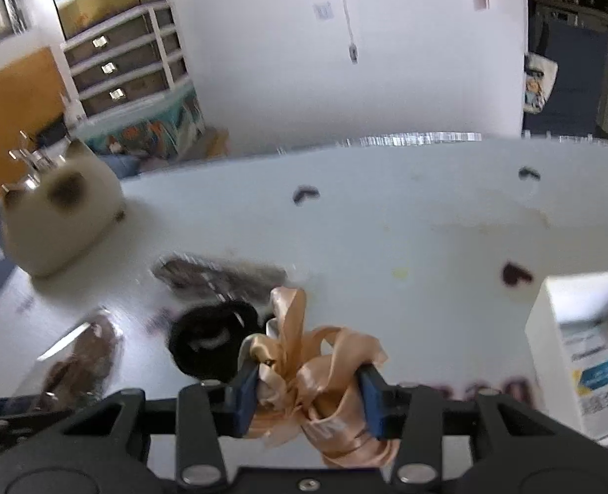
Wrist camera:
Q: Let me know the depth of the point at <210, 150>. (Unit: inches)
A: 45.3 inches
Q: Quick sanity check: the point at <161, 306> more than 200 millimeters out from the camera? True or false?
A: true
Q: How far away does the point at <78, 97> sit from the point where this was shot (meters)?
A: 0.967 meters
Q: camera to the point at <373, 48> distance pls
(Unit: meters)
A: 1.058 meters
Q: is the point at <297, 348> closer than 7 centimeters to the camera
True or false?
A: false
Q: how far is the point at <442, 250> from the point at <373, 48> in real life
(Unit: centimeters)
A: 101.0 centimeters
